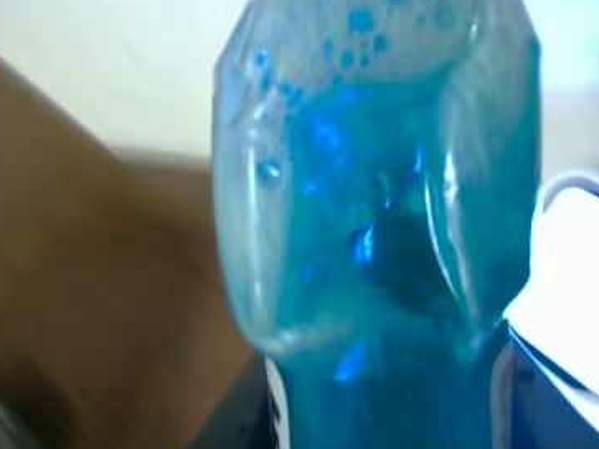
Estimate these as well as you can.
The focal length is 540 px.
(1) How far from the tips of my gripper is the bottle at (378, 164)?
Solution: 4.9 cm
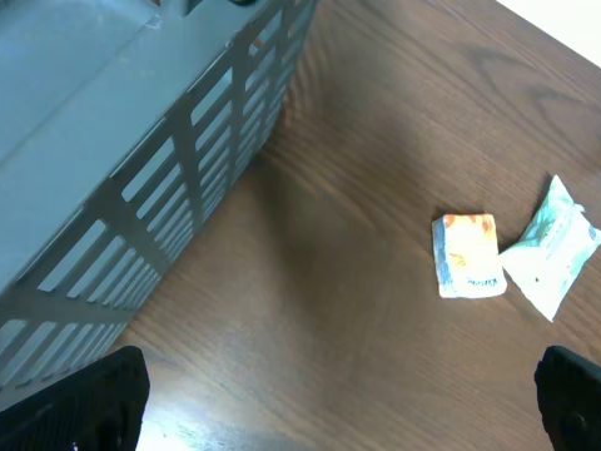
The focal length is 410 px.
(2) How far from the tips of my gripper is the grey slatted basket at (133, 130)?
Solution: 7.0 cm
